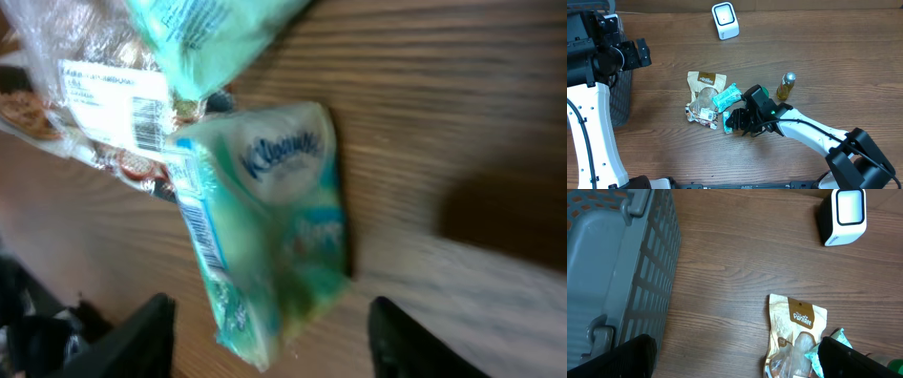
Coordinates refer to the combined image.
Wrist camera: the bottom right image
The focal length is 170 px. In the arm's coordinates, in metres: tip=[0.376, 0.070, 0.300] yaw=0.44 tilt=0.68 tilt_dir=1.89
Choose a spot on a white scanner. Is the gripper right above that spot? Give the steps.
White scanner: pixel (845, 215)
Spot straight below the gripper: (721, 327)
Error right in the image ~ 0.281 m
Error up in the image ~ 0.261 m
Image right, in the arm's axes = (cos(yaw), sin(yaw)) = (cos(0.44), sin(0.44)) = (0.905, 0.426)
Image up, in the arm's axes = (-sin(yaw), cos(yaw)) = (-0.426, 0.905)
Move = error right * image right + error up * image up = 0.281 * (0.905, 0.426) + 0.261 * (-0.426, 0.905) = (0.143, 0.356) m
Goal = tip + move = (0.376, 0.070) + (0.143, 0.356) = (0.519, 0.426) m
Distance to move = sqrt(0.143**2 + 0.356**2) = 0.384 m
Lined up (within 0.02 m)? 0.384 >= 0.02, so no
